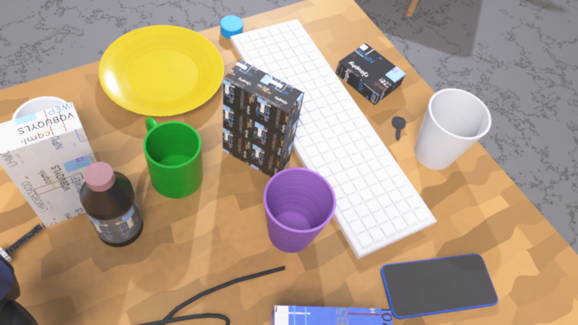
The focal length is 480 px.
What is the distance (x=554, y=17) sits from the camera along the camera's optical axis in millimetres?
2102

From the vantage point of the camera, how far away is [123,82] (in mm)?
754

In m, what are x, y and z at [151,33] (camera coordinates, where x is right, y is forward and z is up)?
(-0.229, 0.805, 0.214)

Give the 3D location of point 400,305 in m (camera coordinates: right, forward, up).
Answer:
(0.142, 0.615, -0.182)

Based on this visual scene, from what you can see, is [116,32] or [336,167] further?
[116,32]

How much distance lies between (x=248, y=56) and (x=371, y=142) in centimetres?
25.3

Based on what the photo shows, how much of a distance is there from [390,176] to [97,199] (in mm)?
400

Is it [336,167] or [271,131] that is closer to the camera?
[271,131]

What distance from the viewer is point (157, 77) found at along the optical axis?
77.2cm

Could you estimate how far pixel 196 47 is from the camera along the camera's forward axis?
805 mm

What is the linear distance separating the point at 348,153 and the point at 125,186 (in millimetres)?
326

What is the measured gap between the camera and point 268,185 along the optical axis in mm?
585

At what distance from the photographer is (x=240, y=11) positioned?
1.890 m

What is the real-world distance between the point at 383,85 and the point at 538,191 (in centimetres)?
107.6

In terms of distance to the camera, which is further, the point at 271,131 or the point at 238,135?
the point at 238,135

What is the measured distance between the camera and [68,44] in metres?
1.698

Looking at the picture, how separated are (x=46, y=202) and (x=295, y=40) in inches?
18.54

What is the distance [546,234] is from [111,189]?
601mm

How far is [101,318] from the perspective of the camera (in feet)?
1.879

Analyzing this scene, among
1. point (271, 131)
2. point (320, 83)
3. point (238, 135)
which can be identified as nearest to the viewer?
point (271, 131)

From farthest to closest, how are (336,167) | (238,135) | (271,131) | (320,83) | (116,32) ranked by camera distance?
(116,32), (320,83), (336,167), (238,135), (271,131)

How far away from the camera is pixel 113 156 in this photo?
691mm

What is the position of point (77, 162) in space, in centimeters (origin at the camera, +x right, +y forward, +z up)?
(-24.0, 55.2, 0.0)
